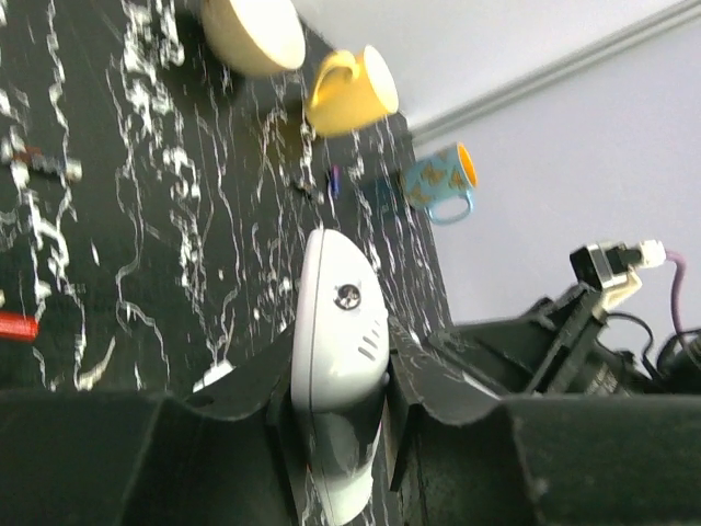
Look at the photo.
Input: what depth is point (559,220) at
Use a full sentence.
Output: The range from the camera to point (559,220) is 78.5 cm.
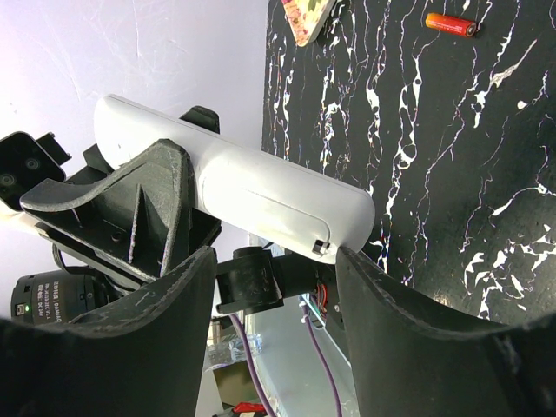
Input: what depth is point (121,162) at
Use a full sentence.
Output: The range from the camera to point (121,162) is 16.8 cm.
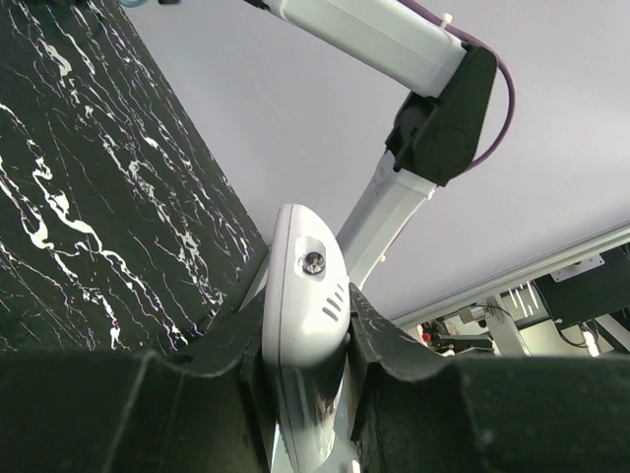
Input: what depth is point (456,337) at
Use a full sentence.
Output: The range from the camera to point (456,337) is 143.0 cm.
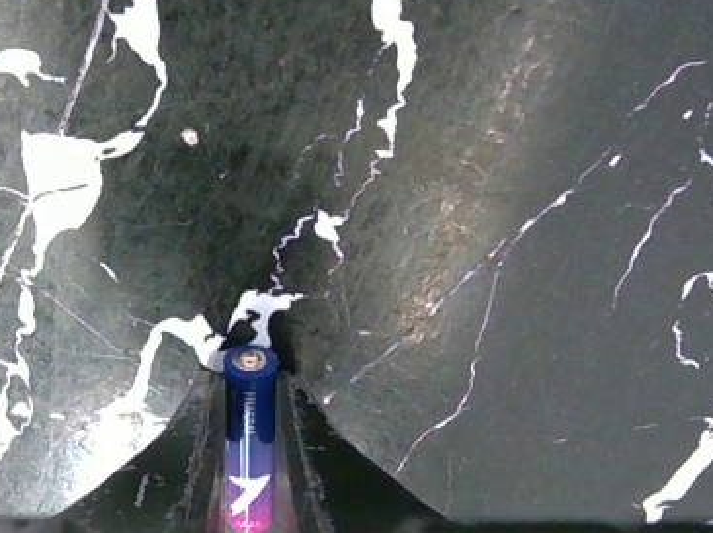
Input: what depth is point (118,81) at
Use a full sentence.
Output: The range from the camera to point (118,81) is 11.6 cm.
